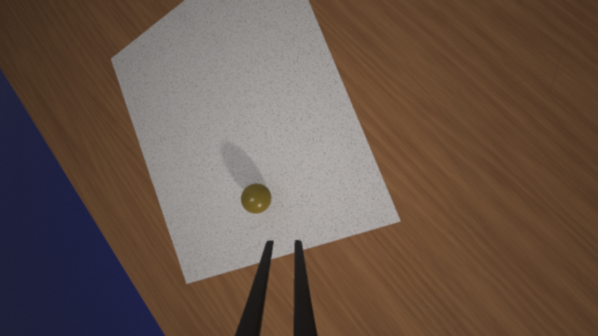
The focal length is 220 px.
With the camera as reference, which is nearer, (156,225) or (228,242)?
(228,242)

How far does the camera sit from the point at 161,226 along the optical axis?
397 millimetres

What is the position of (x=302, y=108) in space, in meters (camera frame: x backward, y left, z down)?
(-0.311, -0.005, -0.083)

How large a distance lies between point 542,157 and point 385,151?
0.156m

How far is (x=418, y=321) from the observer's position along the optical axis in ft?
0.913

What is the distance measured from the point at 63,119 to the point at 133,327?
5.975 feet

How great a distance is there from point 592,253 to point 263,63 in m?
0.438

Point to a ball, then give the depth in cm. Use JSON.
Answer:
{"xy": [256, 198], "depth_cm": 29.3}

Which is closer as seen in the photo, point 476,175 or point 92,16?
point 476,175

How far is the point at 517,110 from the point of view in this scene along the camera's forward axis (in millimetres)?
241

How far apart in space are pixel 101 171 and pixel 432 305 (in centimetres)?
59.7

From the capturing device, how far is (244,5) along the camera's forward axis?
0.331 meters

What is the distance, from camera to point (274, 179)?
0.328 m

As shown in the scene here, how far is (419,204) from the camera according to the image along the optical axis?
0.895ft

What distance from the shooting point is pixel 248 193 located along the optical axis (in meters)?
0.296

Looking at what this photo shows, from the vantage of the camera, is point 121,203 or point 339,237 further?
point 121,203

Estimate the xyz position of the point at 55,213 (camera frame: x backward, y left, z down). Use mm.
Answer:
(-1809, 1977, 368)

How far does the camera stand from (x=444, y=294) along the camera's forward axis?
0.881 feet
